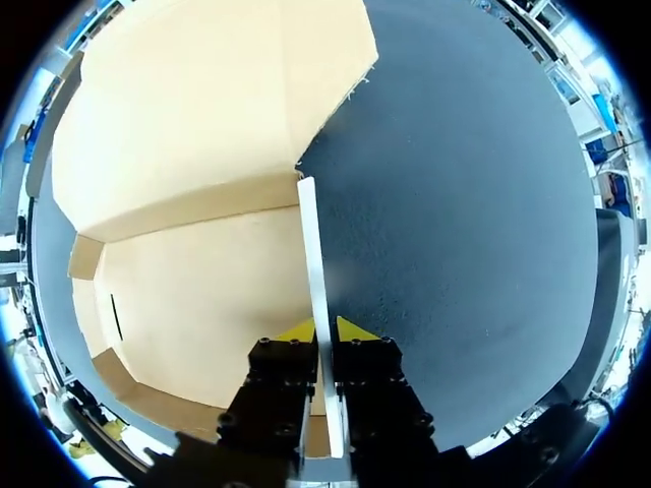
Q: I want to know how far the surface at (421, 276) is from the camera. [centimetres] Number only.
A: 11.6
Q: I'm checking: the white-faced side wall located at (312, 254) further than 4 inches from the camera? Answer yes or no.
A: No.
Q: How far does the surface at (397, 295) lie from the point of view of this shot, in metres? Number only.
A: 0.116
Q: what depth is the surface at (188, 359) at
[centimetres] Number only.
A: 11.0
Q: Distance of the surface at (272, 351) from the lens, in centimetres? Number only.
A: 7.0
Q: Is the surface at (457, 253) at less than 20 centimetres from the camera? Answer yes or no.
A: Yes.
